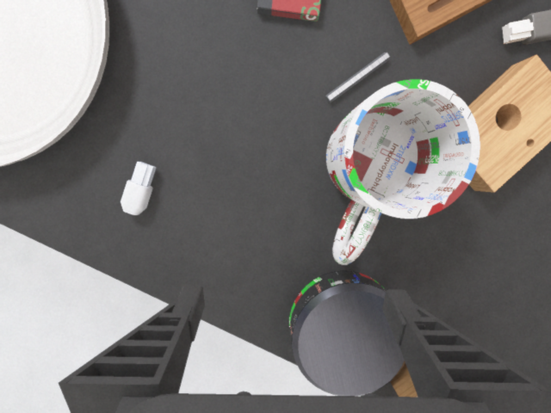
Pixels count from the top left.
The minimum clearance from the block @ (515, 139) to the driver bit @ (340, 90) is 3 inches.
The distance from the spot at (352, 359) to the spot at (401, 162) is 6 inches.
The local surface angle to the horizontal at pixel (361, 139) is 0°.
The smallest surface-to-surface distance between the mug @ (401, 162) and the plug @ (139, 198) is 5 inches.
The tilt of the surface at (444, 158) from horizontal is 89°.
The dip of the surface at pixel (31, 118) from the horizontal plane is 0°.
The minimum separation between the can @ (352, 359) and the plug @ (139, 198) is 5 inches.
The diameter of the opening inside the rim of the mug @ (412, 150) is 3 inches.
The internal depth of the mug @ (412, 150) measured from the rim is 2 inches.
